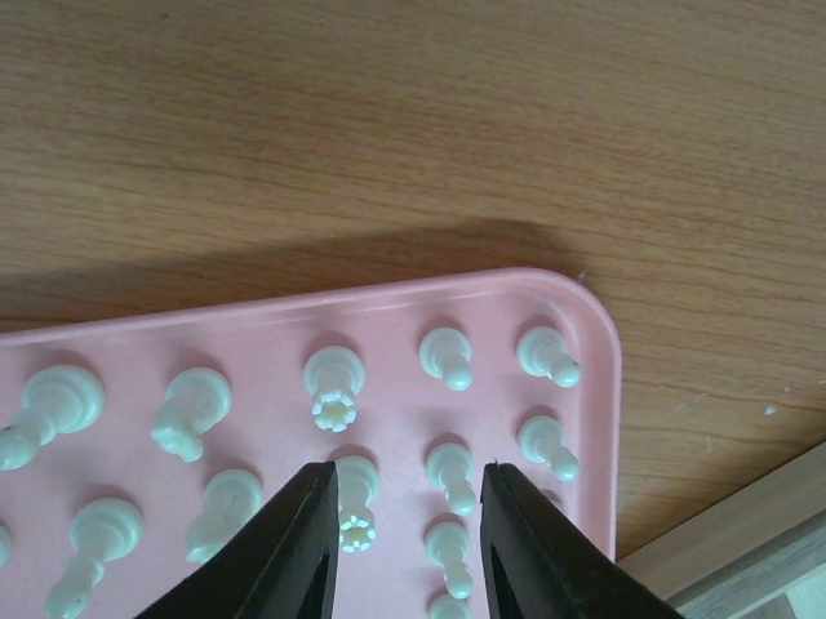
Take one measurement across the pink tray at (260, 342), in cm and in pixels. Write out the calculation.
True size ≈ 17.2 cm
Edge pixels: (49, 444), (617, 444)
Size in pixels = 617 − 49 = 568 px
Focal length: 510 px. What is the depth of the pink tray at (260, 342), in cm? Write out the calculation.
Distance = focal length × true size ÷ size in pixels = 510 × 17.2 ÷ 568 = 15.4 cm
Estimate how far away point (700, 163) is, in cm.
15.3
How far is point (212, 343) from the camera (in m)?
0.144
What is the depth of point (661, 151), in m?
0.151
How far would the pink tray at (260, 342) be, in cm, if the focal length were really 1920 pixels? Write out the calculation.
Distance = focal length × true size ÷ size in pixels = 1920 × 17.2 ÷ 568 = 58.1 cm
